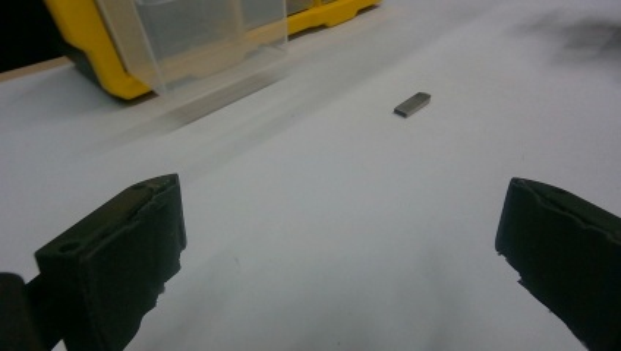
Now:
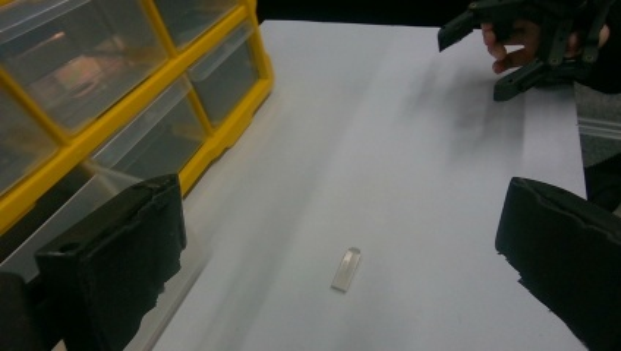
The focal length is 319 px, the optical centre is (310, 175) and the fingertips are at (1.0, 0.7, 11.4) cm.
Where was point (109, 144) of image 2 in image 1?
out of view
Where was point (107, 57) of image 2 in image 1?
out of view
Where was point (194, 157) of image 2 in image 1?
[299, 13]
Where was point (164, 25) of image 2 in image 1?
out of view
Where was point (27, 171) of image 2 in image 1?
out of view
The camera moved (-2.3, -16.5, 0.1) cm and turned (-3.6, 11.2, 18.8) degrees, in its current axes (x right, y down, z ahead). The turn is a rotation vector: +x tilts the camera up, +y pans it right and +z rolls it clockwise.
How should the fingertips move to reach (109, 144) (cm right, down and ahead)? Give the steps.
Same point in image 1: out of view, so can't triangulate
Depth: about 24.3 cm
Right of the camera: about -15.5 cm
Down from the camera: about -2.5 cm
From the fingertips = (right, down, depth) - fingertips = (-15.5, -2.5, 24.3) - (1.0, 0.7, 11.4) = (-16.5, -3.2, 12.9) cm
Would the fingertips close on that exact spot? no
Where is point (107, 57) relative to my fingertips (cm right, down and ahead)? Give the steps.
Same point in image 1: out of view, so can't triangulate
Depth: about 23.7 cm
Right of the camera: about -15.3 cm
Down from the camera: about -8.9 cm
From the fingertips = (right, down, depth) - fingertips = (-15.3, -8.9, 23.7) - (1.0, 0.7, 11.4) = (-16.3, -9.6, 12.3) cm
Would the fingertips close on that exact spot? no
